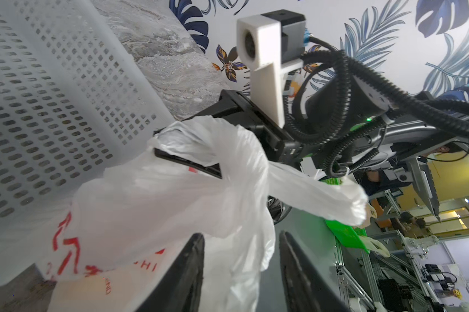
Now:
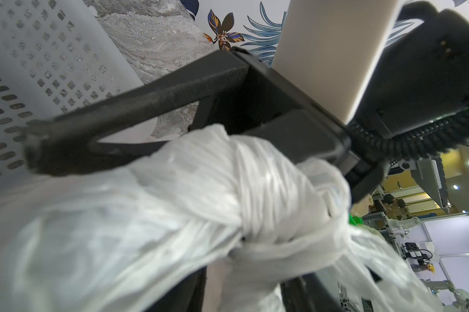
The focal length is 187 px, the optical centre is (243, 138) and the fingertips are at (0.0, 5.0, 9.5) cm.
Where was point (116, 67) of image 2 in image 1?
[151, 100]
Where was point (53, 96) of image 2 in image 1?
[109, 122]
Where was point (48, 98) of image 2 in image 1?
[106, 124]
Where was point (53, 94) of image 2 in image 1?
[109, 121]
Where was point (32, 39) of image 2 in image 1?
[96, 81]
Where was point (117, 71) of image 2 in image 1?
[152, 103]
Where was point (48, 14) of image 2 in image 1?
[107, 64]
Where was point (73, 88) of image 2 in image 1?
[123, 116]
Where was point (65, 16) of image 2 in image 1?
[118, 65]
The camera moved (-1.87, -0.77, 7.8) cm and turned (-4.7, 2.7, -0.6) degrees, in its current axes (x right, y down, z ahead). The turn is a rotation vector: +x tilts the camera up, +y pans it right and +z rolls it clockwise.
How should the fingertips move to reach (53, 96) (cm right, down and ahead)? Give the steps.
Same point in image 1: (109, 122)
Lens distortion: small
Without the rotation = (109, 122) rotated by (4.7, -2.7, 0.6) degrees = (94, 104)
Disparity in x = 94 - 53 = 41 px
Pixels from centre = 94 - 243 = -149 px
Depth = (focal length * move right - pixels from centre * move ahead) / disparity = (187 * (-1.87) - (-149) * 7.8) / 41 = (-349.69 - (-1162.2)) / 41 = 812.51 / 41 = 19.8 cm
Right of the camera ~ -20.1 cm
Down from the camera ~ -4.1 cm
Offset = (right, down, depth) - fingertips = (-20.1, -4.1, 19.8) - (0.0, 5.0, 9.5) = (-20.1, -9.1, 10.3) cm
If I closed now, would that point be between the fingertips? no
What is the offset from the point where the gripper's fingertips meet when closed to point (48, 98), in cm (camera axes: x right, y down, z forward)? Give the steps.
Same point in image 1: (106, 124)
Lens distortion: small
Without the rotation = (106, 124) rotated by (4.7, -2.7, 0.6) degrees = (91, 106)
Disparity in x = 91 - 48 = 43 px
Pixels from centre = 91 - 243 = -152 px
Depth = (focal length * move right - pixels from centre * move ahead) / disparity = (187 * (-1.87) - (-152) * 7.8) / 43 = (-349.69 - (-1185.6)) / 43 = 835.91 / 43 = 19.4 cm
Right of the camera ~ -20.2 cm
Down from the camera ~ -3.8 cm
Offset = (right, down, depth) - fingertips = (-20.2, -3.8, 19.4) - (0.0, 5.0, 9.5) = (-20.2, -8.8, 9.9) cm
If I closed now, would that point be between the fingertips? no
